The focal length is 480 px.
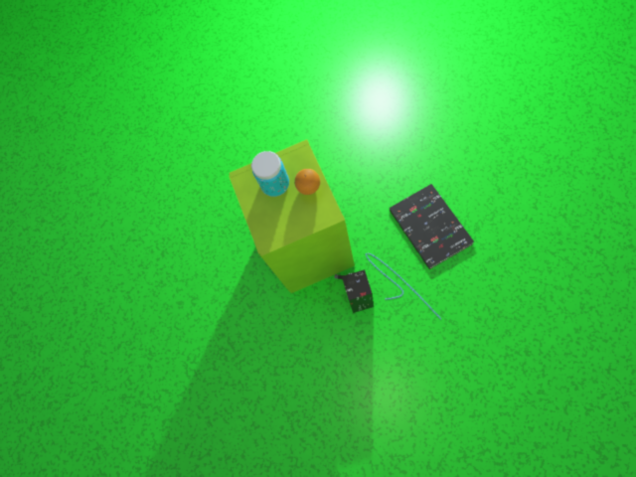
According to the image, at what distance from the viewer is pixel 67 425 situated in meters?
1.553

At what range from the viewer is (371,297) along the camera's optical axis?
4.638ft

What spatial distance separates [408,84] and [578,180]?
0.679 meters

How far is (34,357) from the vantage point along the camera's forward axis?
164.5 cm

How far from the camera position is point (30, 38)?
2.145m

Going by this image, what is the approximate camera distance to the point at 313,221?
1.228 m

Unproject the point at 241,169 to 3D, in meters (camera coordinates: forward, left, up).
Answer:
(1.304, 0.205, 0.186)

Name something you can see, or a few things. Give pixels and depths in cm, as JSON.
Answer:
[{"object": "jar", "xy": [270, 173], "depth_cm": 116.2}, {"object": "book", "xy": [430, 226], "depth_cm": 159.2}, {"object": "box", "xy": [358, 290], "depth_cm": 137.5}]

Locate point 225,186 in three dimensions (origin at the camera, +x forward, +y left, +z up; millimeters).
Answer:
(1768, 339, 190)

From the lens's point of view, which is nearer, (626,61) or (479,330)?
(479,330)

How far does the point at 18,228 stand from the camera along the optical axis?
1.825m

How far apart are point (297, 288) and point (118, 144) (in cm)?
94.0

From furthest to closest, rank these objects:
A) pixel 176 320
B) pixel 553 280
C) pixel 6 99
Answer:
pixel 6 99 → pixel 176 320 → pixel 553 280

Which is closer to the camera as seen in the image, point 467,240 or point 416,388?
point 416,388

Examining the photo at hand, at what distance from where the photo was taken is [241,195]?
1279 millimetres

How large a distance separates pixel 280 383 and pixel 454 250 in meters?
0.691

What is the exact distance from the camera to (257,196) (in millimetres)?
1272

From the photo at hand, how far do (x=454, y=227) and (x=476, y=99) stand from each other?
1.673 ft
